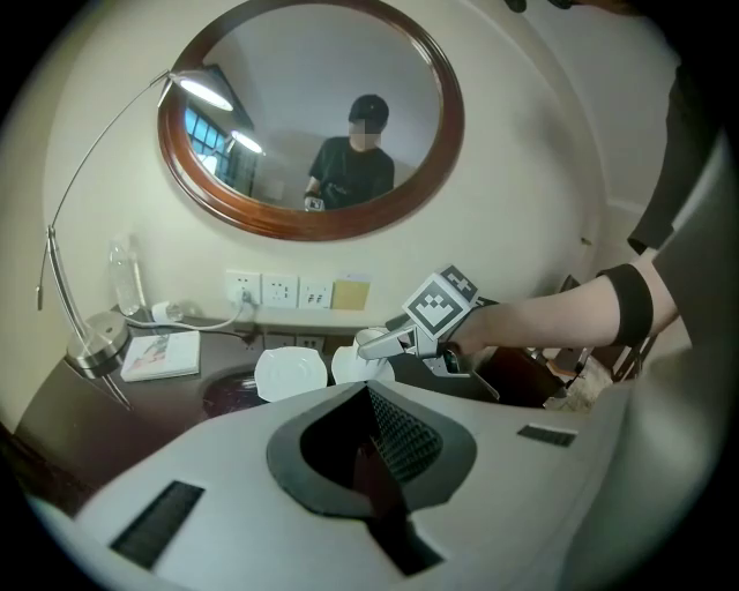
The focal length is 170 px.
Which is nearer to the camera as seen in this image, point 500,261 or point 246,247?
point 246,247

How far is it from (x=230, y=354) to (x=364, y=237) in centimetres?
43.1

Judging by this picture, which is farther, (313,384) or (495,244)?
(495,244)

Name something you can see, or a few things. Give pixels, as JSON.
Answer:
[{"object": "plastic bottle", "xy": [121, 277]}, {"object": "oval mirror", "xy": [306, 117]}]

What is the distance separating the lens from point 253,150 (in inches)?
10.69

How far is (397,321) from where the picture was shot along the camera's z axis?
0.35 metres

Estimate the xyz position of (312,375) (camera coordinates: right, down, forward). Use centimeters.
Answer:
(-11.0, 17.0, 32.6)

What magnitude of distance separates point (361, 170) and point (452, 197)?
0.967 feet

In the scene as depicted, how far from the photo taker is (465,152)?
0.41 meters

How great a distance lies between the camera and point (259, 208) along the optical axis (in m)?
0.32

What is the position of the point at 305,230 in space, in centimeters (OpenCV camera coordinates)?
(-13.9, -14.2, 37.1)

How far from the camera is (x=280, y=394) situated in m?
0.27

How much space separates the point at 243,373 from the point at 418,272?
1.760ft

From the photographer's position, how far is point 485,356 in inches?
40.02

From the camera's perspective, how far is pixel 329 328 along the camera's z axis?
20.45 inches

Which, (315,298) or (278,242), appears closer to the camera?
(278,242)

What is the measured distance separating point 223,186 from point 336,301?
0.41 m

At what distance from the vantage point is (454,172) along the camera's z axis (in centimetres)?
43.3
